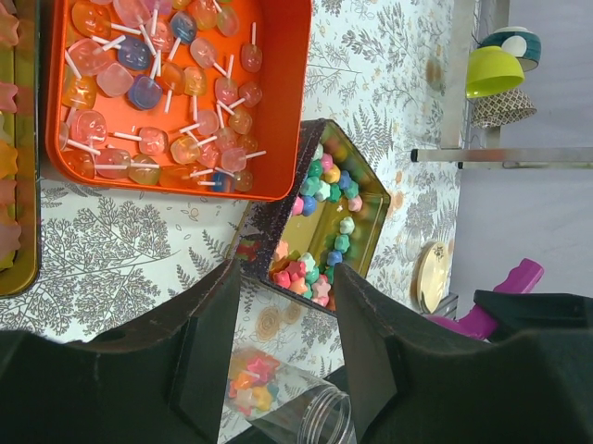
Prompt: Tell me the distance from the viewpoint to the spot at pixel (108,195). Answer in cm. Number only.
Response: 25.5

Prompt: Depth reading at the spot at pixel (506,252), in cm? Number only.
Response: 84.2

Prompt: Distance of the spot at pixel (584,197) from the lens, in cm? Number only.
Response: 73.7

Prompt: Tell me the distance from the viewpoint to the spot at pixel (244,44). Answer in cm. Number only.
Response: 31.9

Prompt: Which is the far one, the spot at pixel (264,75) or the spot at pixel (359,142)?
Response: spot at pixel (359,142)

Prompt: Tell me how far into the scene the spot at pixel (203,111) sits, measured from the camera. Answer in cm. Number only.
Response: 29.5

